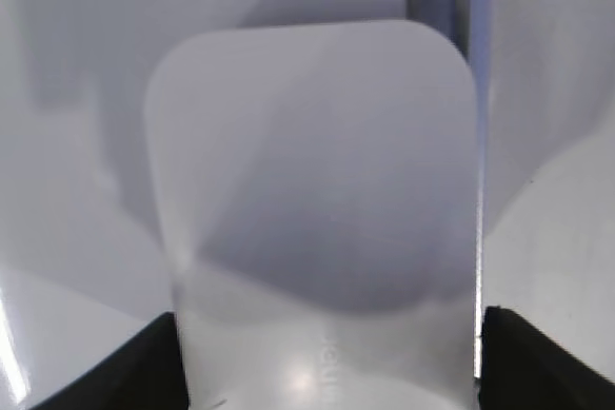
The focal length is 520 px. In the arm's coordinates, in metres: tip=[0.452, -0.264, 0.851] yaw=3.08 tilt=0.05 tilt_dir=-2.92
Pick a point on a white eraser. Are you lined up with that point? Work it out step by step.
White eraser: pixel (317, 242)
Spot straight below the gripper: (334, 342)
Gap right in the picture ≈ -0.005 m
Gap up in the picture ≈ 0.029 m
Picture right, in the arm's axes = (cos(yaw), sin(yaw)) = (cos(3.08), sin(3.08)) = (-0.998, 0.062)
Picture up, in the arm's axes = (-sin(yaw), cos(yaw)) = (-0.062, -0.998)
Move = gap right · picture right + gap up · picture up = -0.005 · (-0.998, 0.062) + 0.029 · (-0.062, -0.998) = (0.003, -0.029) m
New position = tip + move = (0.452, -0.264) + (0.003, -0.029) = (0.455, -0.293) m
Length of the move = √(0.003² + (-0.029)²) = 0.029 m
Lined up (within 0.02 m)? 0.029 ≥ 0.02, so no
